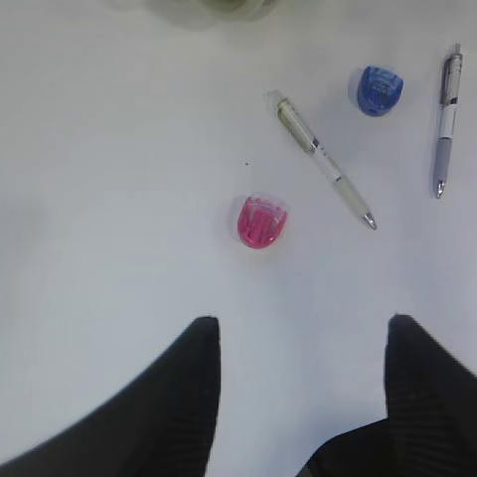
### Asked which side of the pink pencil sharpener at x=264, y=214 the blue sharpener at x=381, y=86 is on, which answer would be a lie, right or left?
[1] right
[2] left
2

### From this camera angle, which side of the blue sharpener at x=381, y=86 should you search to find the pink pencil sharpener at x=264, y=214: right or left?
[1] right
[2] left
2

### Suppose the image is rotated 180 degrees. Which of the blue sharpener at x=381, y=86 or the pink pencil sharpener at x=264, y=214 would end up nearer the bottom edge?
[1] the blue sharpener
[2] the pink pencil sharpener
1

